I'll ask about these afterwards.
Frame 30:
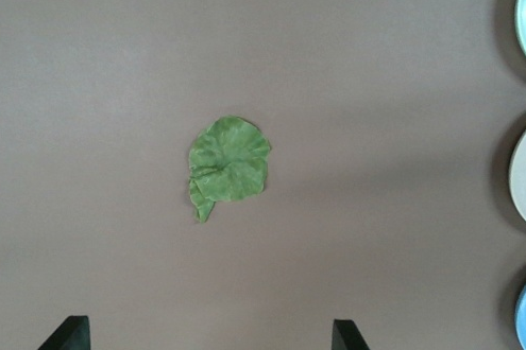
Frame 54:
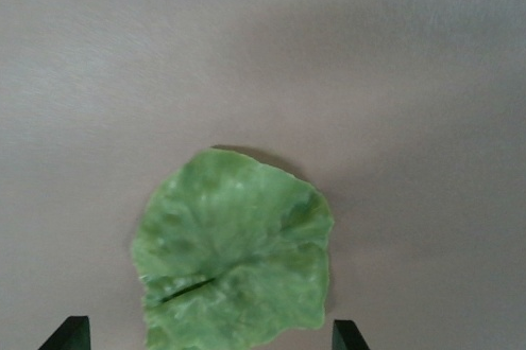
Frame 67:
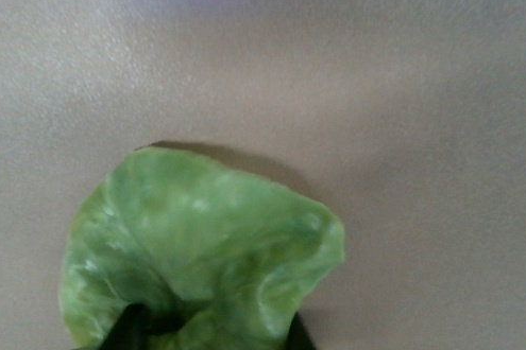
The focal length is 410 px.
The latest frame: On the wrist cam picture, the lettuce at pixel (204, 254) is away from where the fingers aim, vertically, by 4.4 centimeters up.
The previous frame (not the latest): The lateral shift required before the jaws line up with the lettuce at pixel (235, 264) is 0.9 centimeters right.
